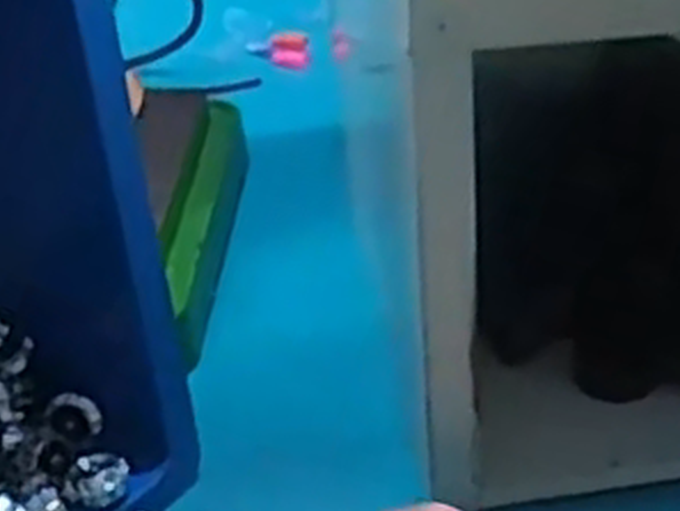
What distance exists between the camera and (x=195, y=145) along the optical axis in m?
0.75

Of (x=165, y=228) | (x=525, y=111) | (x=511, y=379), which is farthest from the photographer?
(x=525, y=111)

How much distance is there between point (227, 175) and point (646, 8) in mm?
358

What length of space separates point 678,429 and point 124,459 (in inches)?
9.62

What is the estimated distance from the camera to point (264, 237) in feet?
2.50

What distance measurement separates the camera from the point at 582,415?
23.18 inches

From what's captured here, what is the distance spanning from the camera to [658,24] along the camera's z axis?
434 millimetres

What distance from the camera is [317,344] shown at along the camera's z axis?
668 mm

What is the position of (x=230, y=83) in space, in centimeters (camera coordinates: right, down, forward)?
(-7.6, -12.0, 91.0)

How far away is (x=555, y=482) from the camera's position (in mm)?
555

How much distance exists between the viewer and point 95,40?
1.552 ft

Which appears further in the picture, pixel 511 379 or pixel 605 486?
pixel 511 379

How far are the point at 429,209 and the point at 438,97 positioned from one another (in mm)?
43

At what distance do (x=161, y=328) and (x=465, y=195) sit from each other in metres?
0.15

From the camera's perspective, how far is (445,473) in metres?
0.53

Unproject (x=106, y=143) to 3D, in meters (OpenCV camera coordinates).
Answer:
(-0.087, -0.042, 0.489)

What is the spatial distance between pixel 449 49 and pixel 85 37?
0.13m

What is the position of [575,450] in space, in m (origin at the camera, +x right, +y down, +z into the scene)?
(0.103, 0.085, 0.568)

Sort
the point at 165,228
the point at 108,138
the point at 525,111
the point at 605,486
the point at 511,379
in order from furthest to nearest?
1. the point at 525,111
2. the point at 165,228
3. the point at 511,379
4. the point at 605,486
5. the point at 108,138

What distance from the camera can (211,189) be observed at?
729 mm

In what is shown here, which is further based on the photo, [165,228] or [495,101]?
[495,101]

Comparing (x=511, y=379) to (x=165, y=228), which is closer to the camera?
(x=511, y=379)

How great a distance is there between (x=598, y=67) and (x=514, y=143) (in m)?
0.07
